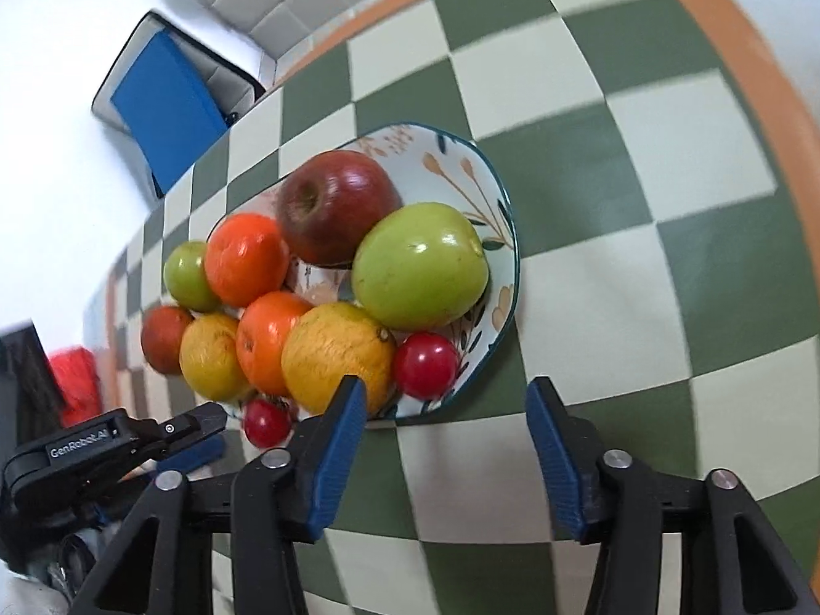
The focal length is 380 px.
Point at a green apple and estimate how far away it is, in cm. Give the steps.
Pixel: (418, 270)
Opposite edges: (358, 300), (478, 237)
Apparent span = √((478 − 358)² + (300 − 237)²) = 136 px
Physical span ≈ 5.7 cm
Distance = focal length × physical span / apparent span = 380 × 5.7 / 136 = 15.9 cm
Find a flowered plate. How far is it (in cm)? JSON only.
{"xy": [428, 164], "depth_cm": 19.7}
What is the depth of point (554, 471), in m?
0.085
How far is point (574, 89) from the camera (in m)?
0.183
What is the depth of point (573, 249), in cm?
17.7
